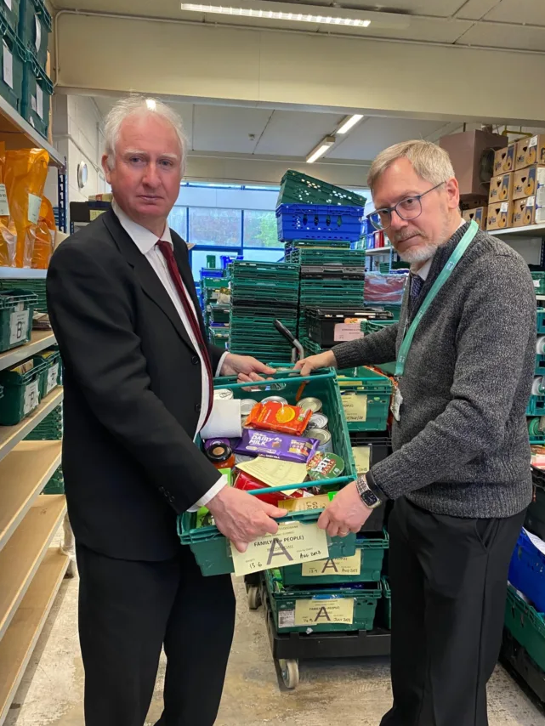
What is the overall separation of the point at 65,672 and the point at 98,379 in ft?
5.80

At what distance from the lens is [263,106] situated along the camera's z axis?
19.6ft

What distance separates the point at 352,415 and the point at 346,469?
0.95 m

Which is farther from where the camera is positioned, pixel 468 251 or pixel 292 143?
pixel 292 143

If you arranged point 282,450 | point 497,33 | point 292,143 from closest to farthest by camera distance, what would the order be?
point 282,450 → point 497,33 → point 292,143

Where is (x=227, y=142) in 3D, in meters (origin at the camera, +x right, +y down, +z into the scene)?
(-0.75, -3.71, 10.33)

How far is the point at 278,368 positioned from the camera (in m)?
2.32

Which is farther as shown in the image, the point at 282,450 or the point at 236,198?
the point at 236,198

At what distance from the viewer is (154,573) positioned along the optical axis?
1537 mm

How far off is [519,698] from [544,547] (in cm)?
65

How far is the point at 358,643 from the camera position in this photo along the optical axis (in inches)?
96.5

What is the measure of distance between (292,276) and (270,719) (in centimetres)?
221

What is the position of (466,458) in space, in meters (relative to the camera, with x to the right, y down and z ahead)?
(0.44, 0.22, 1.36)

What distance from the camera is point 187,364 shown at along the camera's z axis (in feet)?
4.98

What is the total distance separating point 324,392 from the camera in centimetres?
196

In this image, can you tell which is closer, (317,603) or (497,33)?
(317,603)

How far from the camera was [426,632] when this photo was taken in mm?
1691

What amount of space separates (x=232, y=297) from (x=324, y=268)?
552mm

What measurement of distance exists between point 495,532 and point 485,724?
1.70 ft

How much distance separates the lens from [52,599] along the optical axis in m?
2.75

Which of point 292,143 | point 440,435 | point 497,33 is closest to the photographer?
point 440,435

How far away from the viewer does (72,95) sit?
19.9ft

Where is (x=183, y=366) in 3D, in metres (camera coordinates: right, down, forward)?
(-0.22, 0.01, 1.51)
